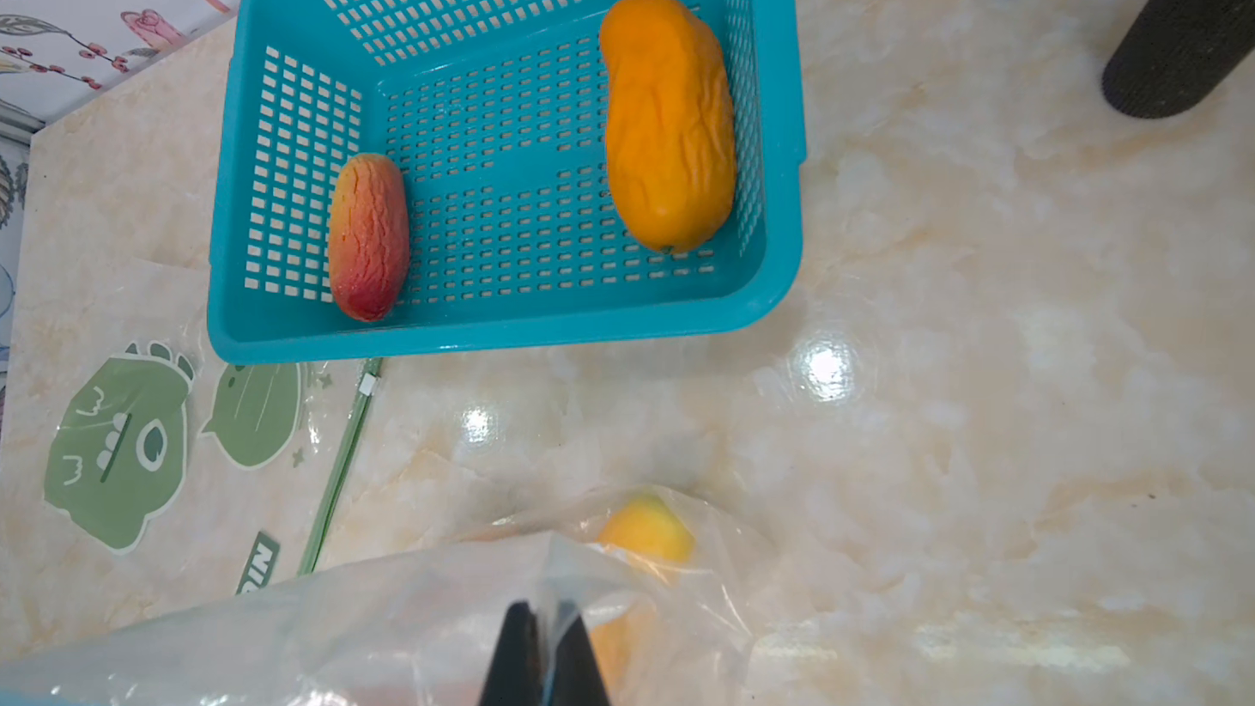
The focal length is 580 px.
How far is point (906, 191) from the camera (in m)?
0.307
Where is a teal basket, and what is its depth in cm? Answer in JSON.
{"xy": [416, 31], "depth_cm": 42.8}
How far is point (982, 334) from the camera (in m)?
0.284
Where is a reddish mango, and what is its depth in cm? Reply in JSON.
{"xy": [371, 203], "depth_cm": 39.9}
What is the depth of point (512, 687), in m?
0.074
